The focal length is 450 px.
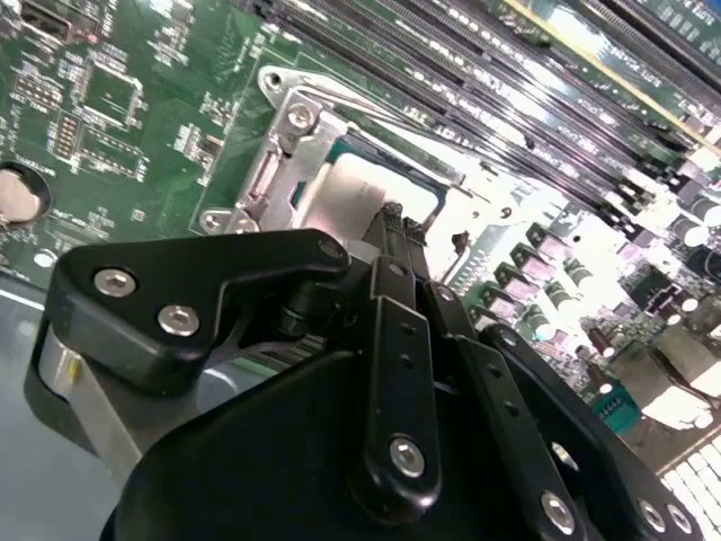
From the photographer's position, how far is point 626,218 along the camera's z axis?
153 mm

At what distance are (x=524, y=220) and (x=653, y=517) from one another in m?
0.111

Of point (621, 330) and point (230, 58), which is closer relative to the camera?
point (230, 58)

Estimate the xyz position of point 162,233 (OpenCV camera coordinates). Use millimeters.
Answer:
(-75, -13, 170)

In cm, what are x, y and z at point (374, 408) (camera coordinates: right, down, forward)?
(0.2, 2.1, 6.8)

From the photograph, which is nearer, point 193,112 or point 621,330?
point 193,112

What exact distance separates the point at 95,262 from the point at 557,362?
193 mm

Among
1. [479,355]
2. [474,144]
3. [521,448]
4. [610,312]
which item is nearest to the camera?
[521,448]

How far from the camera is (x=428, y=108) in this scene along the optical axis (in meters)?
0.145

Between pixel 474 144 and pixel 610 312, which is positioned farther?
pixel 610 312

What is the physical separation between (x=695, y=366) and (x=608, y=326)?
34 mm

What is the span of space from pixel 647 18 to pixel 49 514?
36.4 cm

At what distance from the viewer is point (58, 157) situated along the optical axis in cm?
15.5

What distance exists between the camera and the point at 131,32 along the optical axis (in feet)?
0.444

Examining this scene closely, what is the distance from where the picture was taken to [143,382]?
0.069 metres

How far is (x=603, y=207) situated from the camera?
16.2 centimetres

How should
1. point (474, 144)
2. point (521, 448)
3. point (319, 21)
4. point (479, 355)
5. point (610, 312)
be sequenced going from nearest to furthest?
point (521, 448) → point (479, 355) → point (319, 21) → point (474, 144) → point (610, 312)

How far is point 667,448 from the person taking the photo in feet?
0.624

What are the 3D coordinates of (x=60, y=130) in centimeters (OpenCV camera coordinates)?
(-10.1, -4.7, 15.0)

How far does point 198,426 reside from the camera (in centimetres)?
6.1

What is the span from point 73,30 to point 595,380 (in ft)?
0.775

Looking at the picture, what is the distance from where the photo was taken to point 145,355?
0.066 meters
